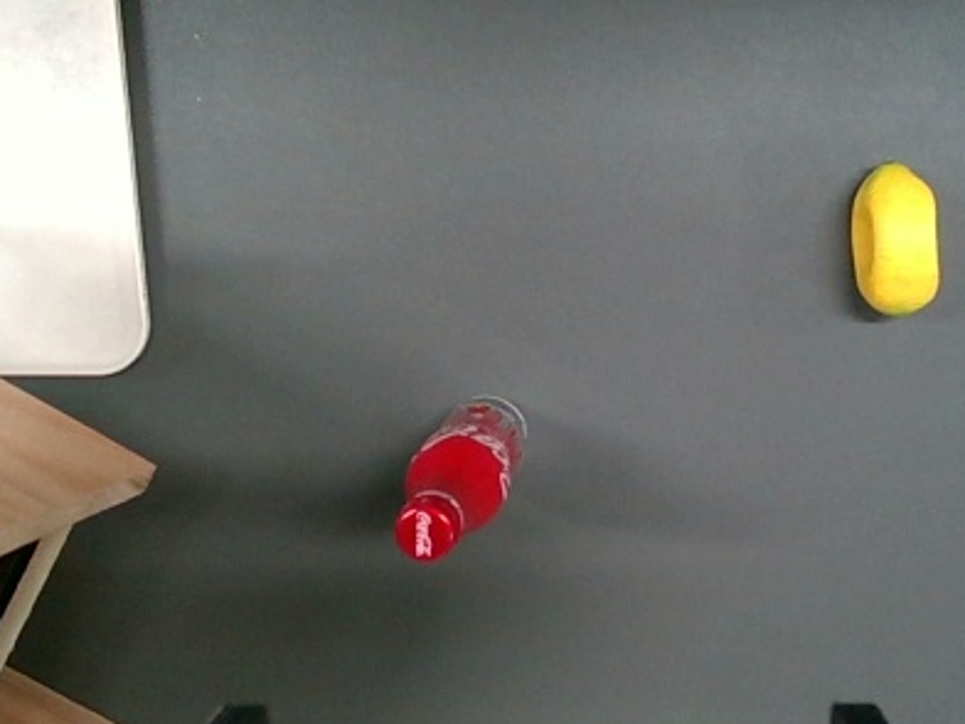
Q1. Measure the width of the lemon from the image.
(A) 2.5 centimeters (B) 11.0 centimeters (C) 5.2 centimeters (D) 1.2 centimeters
A1. C

Q2. Length of the lemon (longest side)?
(A) 16.7 centimeters (B) 8.8 centimeters
A2. B

Q3. Estimate the camera's range to the red bottle.
(A) 46.1 centimeters (B) 155.3 centimeters (C) 84.6 centimeters
A3. A

Q4. Estimate how far the lemon seen at (897, 240) lies from the red bottle seen at (459, 478) in the physical scene.
(A) 27.5 centimeters (B) 9.4 centimeters (C) 16.1 centimeters
A4. A

